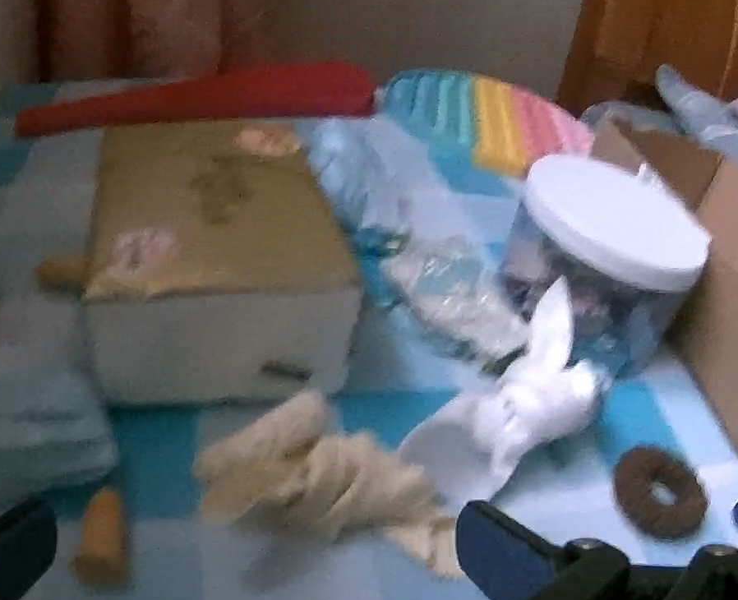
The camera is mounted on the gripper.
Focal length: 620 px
Prompt: So how far away from us is the surface at (x=282, y=561) in this picture in centimeters? Digits only.
Response: 18.1

Prompt: distance camera the surface at (x=577, y=108)
I need it in centimeters. Digits only.
Response: 115.2

Prompt: What depth does the camera see the surface at (x=472, y=572) at in centimeters? Digits only.
Response: 12.6

